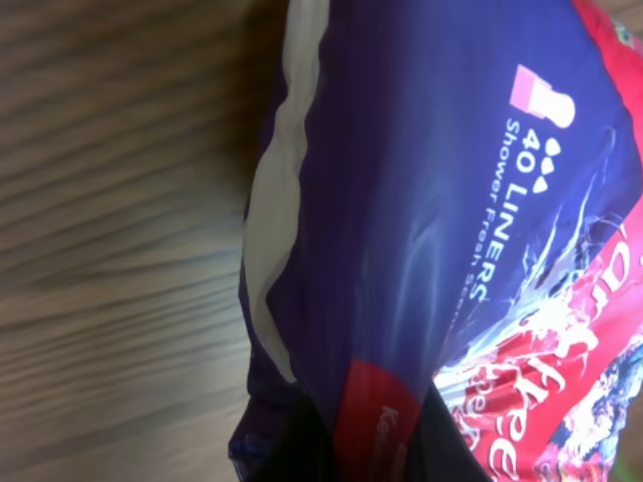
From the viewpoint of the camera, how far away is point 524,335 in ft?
0.303

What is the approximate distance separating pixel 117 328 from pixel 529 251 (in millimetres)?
156

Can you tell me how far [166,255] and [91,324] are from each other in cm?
4.2

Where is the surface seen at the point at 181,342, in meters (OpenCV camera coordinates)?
(-0.057, 0.041, 0.182)

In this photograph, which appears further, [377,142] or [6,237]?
[6,237]

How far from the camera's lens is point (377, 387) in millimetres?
63

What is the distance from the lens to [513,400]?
96 mm

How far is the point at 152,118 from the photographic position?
0.140 m

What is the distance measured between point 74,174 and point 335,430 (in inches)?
4.88

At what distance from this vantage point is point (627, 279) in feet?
0.312

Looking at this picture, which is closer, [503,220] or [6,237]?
[503,220]

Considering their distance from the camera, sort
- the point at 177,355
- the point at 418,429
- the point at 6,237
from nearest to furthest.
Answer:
the point at 418,429
the point at 6,237
the point at 177,355

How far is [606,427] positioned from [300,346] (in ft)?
0.318

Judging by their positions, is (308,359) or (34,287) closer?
(308,359)

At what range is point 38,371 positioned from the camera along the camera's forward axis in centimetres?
17.9

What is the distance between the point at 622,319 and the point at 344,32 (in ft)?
0.304

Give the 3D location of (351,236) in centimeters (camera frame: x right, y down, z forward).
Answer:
(0.5, -0.1, 6.7)

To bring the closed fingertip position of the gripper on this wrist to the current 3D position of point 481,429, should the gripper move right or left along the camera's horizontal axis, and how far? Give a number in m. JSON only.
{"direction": "right", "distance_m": 0.029}

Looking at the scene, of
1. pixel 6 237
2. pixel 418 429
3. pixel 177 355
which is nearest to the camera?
pixel 418 429

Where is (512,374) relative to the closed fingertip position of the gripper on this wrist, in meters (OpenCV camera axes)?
(0.036, -0.004, 0.000)

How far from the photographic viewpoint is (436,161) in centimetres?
6.3

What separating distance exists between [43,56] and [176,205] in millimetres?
55

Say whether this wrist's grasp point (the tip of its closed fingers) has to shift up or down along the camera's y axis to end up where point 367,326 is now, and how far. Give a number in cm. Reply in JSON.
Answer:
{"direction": "up", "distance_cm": 2.1}

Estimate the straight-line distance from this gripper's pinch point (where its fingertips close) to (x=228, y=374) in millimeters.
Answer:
113

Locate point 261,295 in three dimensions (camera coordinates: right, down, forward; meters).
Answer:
(-0.011, 0.011, 0.086)

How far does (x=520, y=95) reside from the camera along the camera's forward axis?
0.231 feet

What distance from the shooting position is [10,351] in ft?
0.566
